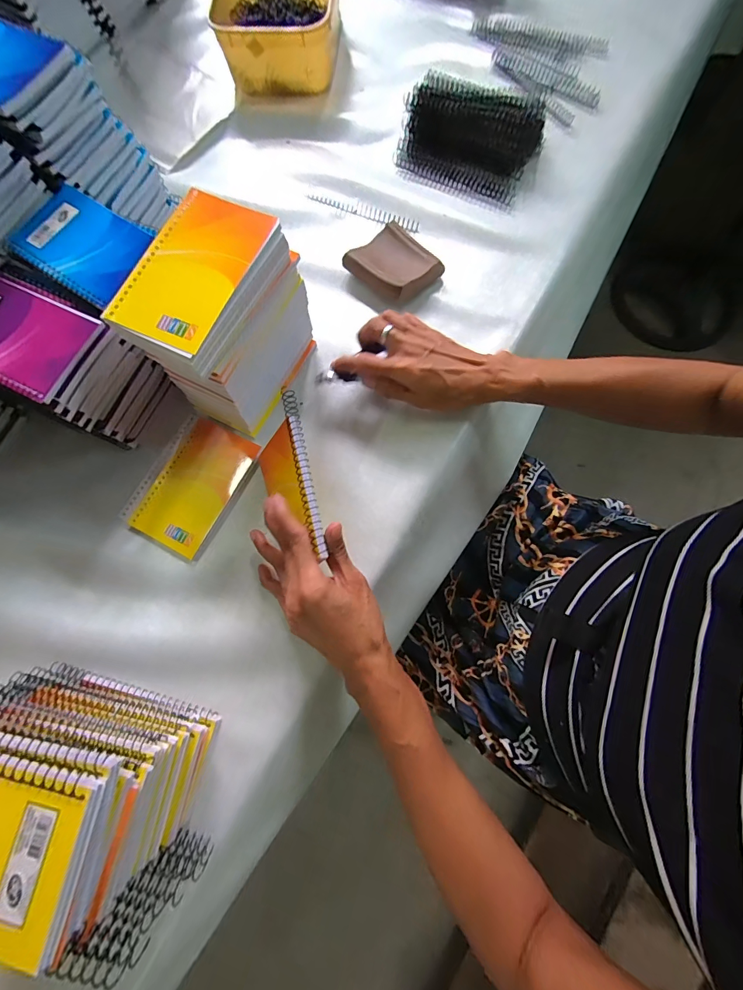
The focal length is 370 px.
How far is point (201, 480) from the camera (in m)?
0.380
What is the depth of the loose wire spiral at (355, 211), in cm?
46.0
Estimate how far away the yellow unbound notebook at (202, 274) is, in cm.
28.3
